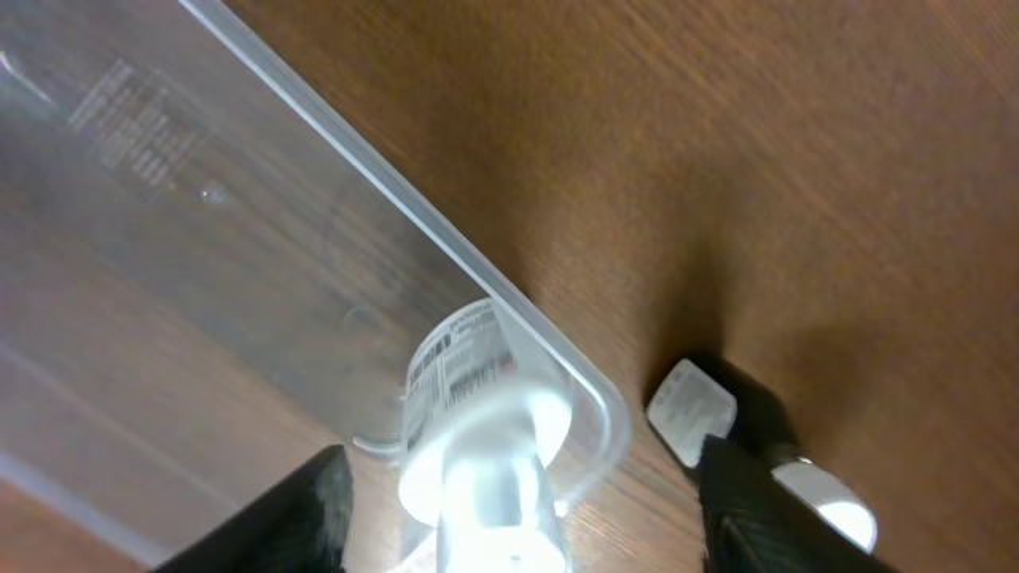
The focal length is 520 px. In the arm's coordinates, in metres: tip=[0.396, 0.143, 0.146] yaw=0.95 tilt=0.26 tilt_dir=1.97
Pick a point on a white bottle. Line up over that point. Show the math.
White bottle: pixel (486, 411)
Going straight down, the gripper lands at: (462, 292)
Gap right in the picture ≈ 0.001 m
Gap up in the picture ≈ -0.010 m
Picture right, in the arm's axes = (cos(yaw), sin(yaw)) = (cos(0.95), sin(0.95)) = (0.582, 0.813)
Picture up, in the arm's axes = (-sin(yaw), cos(yaw)) = (-0.813, 0.582)
Move = gap right × picture right + gap up × picture up = 0.001 × (0.582, 0.813) + (-0.010) × (-0.813, 0.582) = (0.009, -0.005) m
Target = tip + move = (0.396, 0.143) + (0.009, -0.005) = (0.405, 0.138) m
Distance to move = √(0.009² + (-0.005)²) = 0.010 m
Lined up to begin with (within 0.02 m)? 0.010 < 0.02, so yes
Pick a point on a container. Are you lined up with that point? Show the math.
Container: pixel (234, 269)
Going straight down, the gripper lands at: (462, 292)
Gap right in the picture ≈ -0.101 m
Gap up in the picture ≈ 0.012 m
Picture right, in the arm's axes = (cos(yaw), sin(yaw)) = (cos(0.95), sin(0.95)) = (0.582, 0.813)
Picture up, in the arm's axes = (-sin(yaw), cos(yaw)) = (-0.813, 0.582)
Move = gap right × picture right + gap up × picture up = -0.101 × (0.582, 0.813) + 0.012 × (-0.813, 0.582) = (-0.069, -0.075) m
Target = tip + move = (0.396, 0.143) + (-0.069, -0.075) = (0.327, 0.068) m
Distance to move = √((-0.069)² + (-0.075)²) = 0.102 m
Lined up (within 0.02 m)? 0.102 ≥ 0.02, so no
